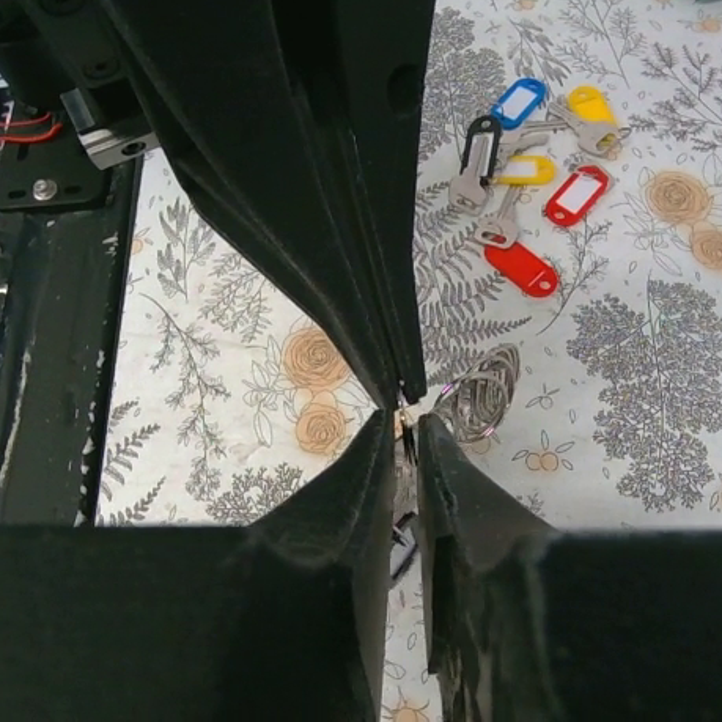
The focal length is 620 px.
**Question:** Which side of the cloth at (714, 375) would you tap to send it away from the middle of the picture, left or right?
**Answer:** left

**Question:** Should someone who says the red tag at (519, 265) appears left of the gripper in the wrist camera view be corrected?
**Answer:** yes

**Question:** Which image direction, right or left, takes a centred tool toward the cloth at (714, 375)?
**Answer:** right

